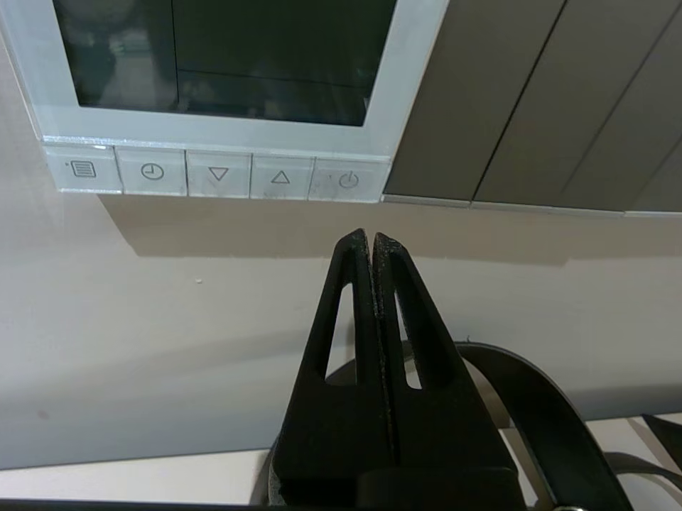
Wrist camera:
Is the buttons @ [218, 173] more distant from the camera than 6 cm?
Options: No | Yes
Yes
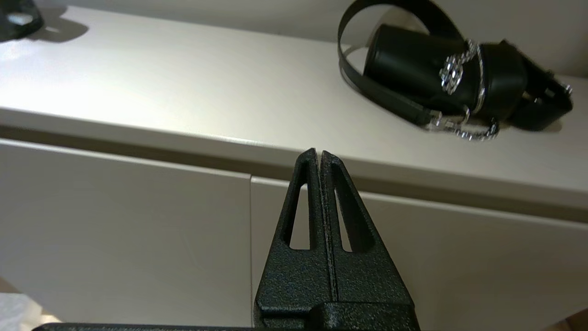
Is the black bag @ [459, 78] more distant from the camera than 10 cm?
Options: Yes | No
Yes
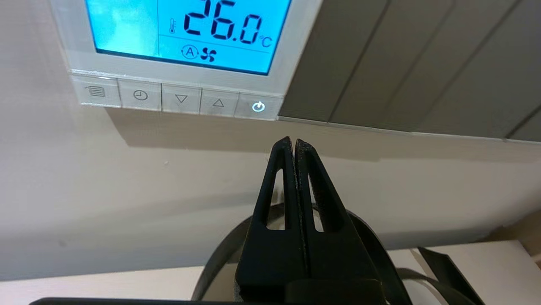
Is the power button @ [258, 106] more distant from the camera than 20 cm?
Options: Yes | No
No
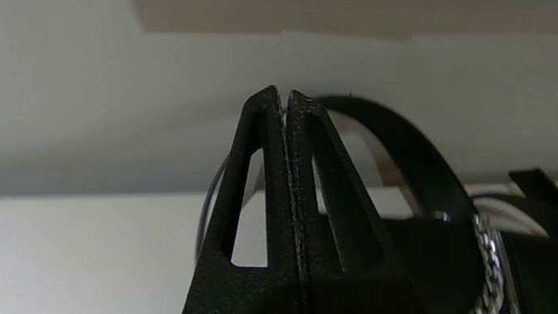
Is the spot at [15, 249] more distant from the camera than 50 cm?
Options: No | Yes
No
